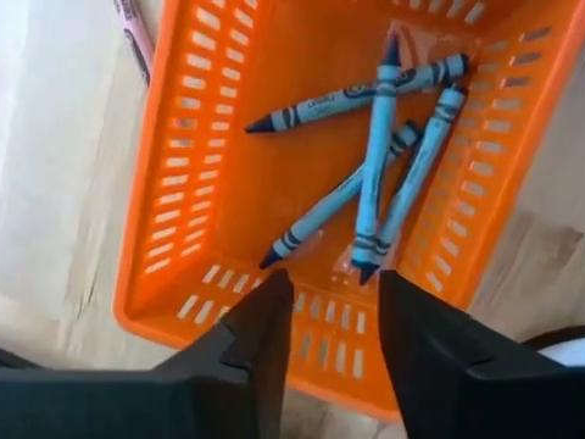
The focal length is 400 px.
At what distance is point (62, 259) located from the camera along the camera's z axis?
0.21m

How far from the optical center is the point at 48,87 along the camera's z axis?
0.614 ft

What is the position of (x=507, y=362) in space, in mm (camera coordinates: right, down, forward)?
(33, 22, 59)

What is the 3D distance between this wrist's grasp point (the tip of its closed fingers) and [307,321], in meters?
0.06

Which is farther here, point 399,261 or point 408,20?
point 399,261

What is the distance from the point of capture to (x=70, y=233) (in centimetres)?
20.3

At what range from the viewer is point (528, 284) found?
0.17m

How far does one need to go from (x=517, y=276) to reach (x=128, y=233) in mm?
163

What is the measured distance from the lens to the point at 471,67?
0.15m

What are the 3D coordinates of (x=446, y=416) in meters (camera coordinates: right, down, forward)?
(0.026, 0.034, 0.066)

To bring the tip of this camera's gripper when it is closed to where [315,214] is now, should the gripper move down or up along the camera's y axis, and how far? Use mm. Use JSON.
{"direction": "up", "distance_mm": 22}

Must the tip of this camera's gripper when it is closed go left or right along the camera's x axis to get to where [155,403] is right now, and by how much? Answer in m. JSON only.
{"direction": "left", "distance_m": 0.025}

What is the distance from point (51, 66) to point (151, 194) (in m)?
0.10

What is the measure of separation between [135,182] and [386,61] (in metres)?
0.10

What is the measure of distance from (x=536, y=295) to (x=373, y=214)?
0.281ft

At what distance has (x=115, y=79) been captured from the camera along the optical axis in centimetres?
18.2

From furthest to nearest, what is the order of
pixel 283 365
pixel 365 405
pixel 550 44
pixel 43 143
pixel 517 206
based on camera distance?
pixel 43 143, pixel 517 206, pixel 365 405, pixel 550 44, pixel 283 365

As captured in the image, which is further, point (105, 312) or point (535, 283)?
point (105, 312)

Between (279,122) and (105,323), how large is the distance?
14.3 centimetres

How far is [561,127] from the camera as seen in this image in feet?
0.52

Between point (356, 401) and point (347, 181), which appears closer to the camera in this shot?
point (356, 401)

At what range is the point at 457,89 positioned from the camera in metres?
0.15

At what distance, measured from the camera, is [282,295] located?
8.6 cm

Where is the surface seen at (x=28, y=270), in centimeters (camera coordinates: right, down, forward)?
(-14.1, 2.7, 21.2)

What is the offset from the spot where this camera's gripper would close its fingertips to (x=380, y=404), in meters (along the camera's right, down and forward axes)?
(0.018, 0.045, 0.027)

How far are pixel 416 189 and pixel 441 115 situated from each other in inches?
1.21

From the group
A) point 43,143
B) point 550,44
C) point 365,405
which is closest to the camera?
point 550,44
